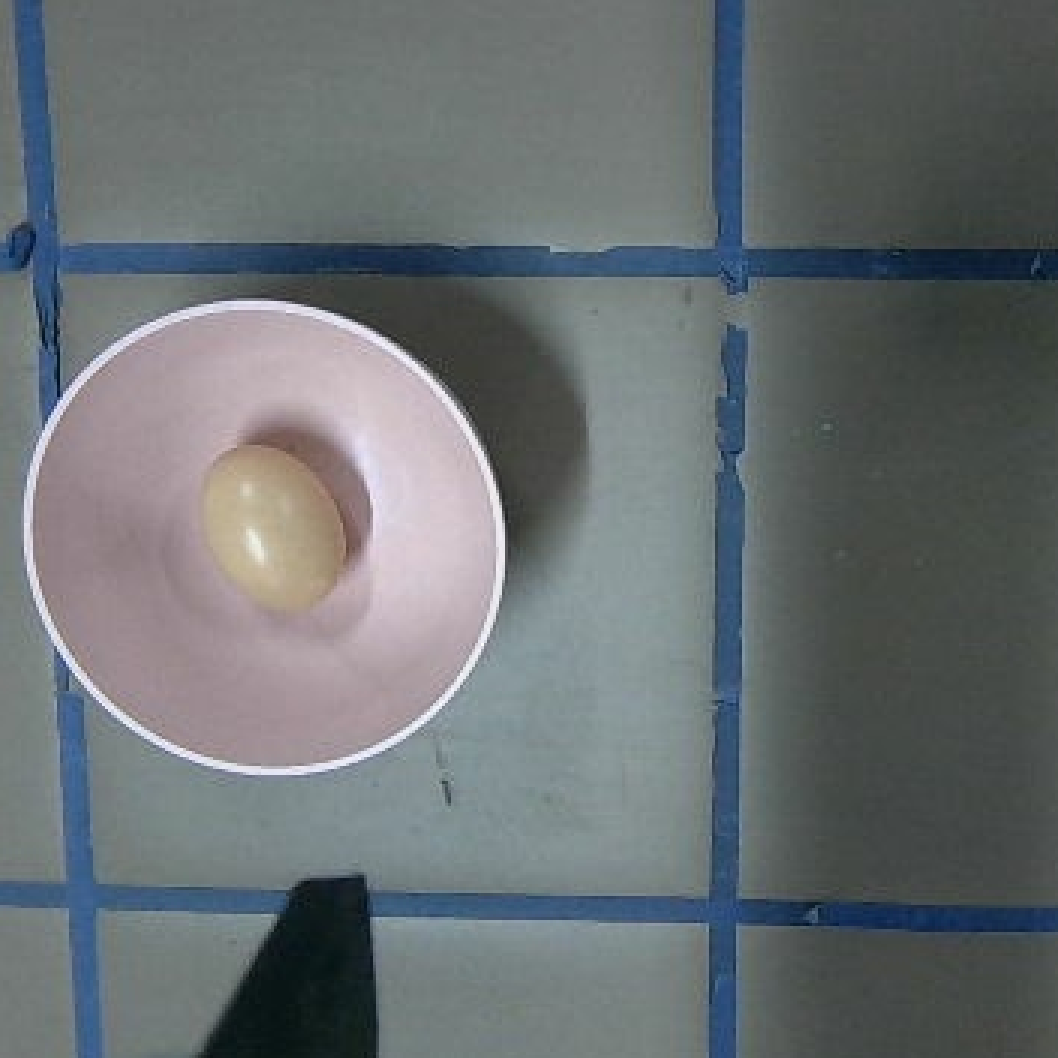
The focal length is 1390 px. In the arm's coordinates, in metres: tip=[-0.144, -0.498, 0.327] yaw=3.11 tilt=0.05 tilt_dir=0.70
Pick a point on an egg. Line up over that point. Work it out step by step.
Egg: at (272, 524)
Where the gripper would land: (748, 442)
Error right in the image ≈ -0.156 m
Error up in the image ≈ -0.021 m
Image right, in the arm's axes = (cos(yaw), sin(yaw)) = (cos(3.11), sin(3.11)) = (-1.000, 0.032)
Image up, in the arm's axes = (-sin(yaw), cos(yaw)) = (-0.032, -1.000)
Move = error right × image right + error up × image up = -0.156 × (-1.000, 0.032) + (-0.021) × (-0.032, -1.000) = (0.157, 0.016) m
Goal = tip + move = (-0.144, -0.498) + (0.157, 0.016) = (0.013, -0.482) m
Distance to move = √(0.157² + 0.016²) = 0.158 m
Lined up already (within 0.02 m)? 0.158 ≥ 0.02, so no
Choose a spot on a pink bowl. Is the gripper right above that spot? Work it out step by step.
Pink bowl: at (232, 686)
Where the gripper would land: (748, 442)
Error right in the image ≈ -0.172 m
Error up in the image ≈ -0.075 m
Image right, in the arm's axes = (cos(yaw), sin(yaw)) = (cos(3.11), sin(3.11)) = (-1.000, 0.032)
Image up, in the arm's axes = (-sin(yaw), cos(yaw)) = (-0.032, -1.000)
Move = error right × image right + error up × image up = -0.172 × (-1.000, 0.032) + (-0.075) × (-0.032, -1.000) = (0.174, 0.069) m
Goal = tip + move = (-0.144, -0.498) + (0.174, 0.069) = (0.030, -0.429) m
Distance to move = √(0.174² + 0.069²) = 0.187 m
Lined up (within 0.02 m)? 0.187 ≥ 0.02, so no
